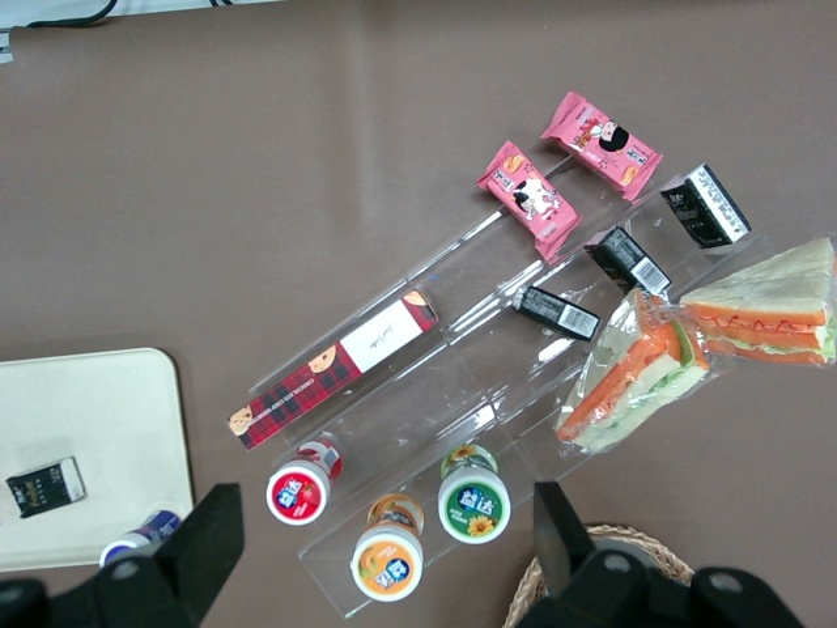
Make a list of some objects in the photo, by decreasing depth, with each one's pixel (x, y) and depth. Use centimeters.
white tray: [118, 412], 62.6 cm
small black box: [58, 484], 60.5 cm
clear plastic tray: [489, 374], 60.5 cm
pink snack packet: [510, 175], 53.3 cm
pink snack packet: [580, 127], 52.7 cm
red plaid cookie box: [338, 365], 50.1 cm
small black box: [623, 259], 45.6 cm
small black box: [705, 209], 45.4 cm
white lid bottle: [297, 493], 44.2 cm
white lid bottle: [387, 559], 38.5 cm
white lid bottle: [474, 503], 38.0 cm
wrapped sandwich: [644, 360], 36.5 cm
wrapped sandwich: [780, 308], 36.0 cm

